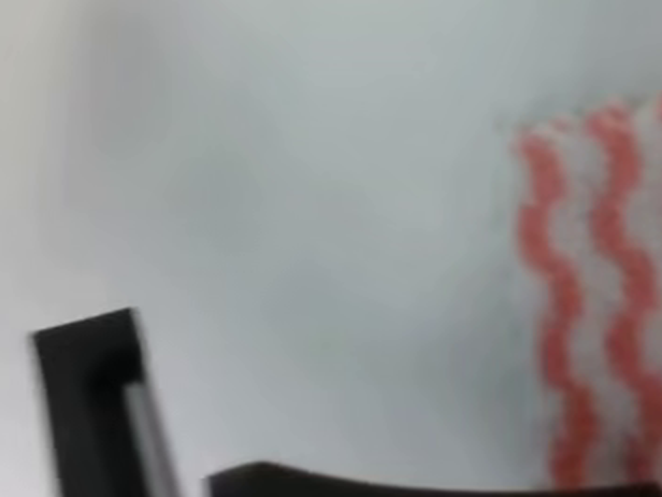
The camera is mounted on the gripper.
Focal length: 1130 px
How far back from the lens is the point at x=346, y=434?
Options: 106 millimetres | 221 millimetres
221 millimetres
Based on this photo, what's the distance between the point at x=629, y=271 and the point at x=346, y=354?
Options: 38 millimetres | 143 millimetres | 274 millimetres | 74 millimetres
74 millimetres
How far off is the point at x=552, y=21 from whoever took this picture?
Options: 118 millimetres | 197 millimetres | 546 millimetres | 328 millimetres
197 millimetres
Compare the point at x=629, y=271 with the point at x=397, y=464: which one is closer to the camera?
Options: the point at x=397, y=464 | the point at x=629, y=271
the point at x=629, y=271
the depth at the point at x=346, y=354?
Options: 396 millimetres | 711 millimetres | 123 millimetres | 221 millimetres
221 millimetres
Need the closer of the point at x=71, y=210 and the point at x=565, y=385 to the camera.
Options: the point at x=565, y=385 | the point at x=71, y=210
the point at x=565, y=385
